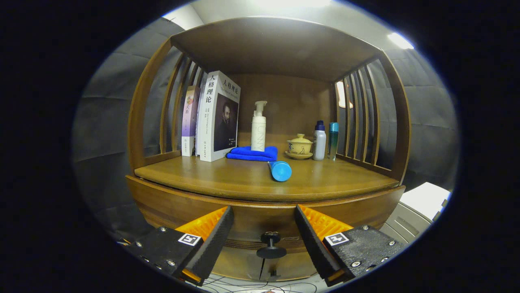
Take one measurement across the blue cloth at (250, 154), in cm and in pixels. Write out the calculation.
Physical span ≈ 14.0 cm
Opposite edges: (227, 154), (277, 154)
Span in the image = 277 − 227 = 50 px
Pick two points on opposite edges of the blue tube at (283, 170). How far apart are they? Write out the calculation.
Physical span ≈ 3.2 cm
Opposite edges: (271, 172), (291, 170)
Span in the image = √((291 − 271)² + (172 − 170)²) = 20 px
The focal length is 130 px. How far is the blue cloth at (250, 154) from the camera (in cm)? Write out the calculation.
Depth = focal length × physical span / span in the image = 130 × 14.0 / 50 = 36.4 cm
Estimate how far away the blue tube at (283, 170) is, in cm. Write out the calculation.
Depth = focal length × physical span / span in the image = 130 × 3.2 / 20 = 20.8 cm
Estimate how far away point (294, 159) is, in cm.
39.4
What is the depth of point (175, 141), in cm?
30.7
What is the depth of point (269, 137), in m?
0.510
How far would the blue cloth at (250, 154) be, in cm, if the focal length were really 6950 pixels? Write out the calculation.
Depth = focal length × physical span / span in the image = 6950 × 14.0 / 50 = 1946.0 cm
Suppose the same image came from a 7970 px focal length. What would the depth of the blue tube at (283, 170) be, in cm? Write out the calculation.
Depth = focal length × physical span / span in the image = 7970 × 3.2 / 20 = 1275.2 cm
